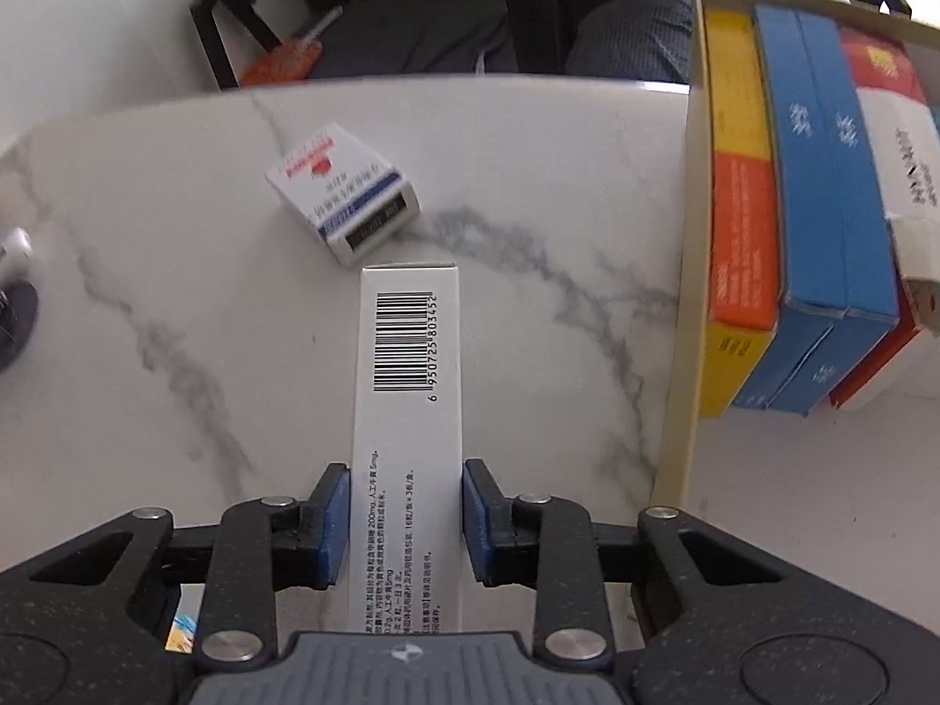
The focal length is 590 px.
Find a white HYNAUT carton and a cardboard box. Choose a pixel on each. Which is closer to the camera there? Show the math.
White HYNAUT carton: at (354, 199), depth ~ 33.2 cm
Cardboard box: at (406, 553), depth ~ 12.3 cm
Comparison: 12.3 < 33.2
Answer: cardboard box
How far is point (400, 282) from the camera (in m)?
0.15
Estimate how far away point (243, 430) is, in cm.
32.0
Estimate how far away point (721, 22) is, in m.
0.23
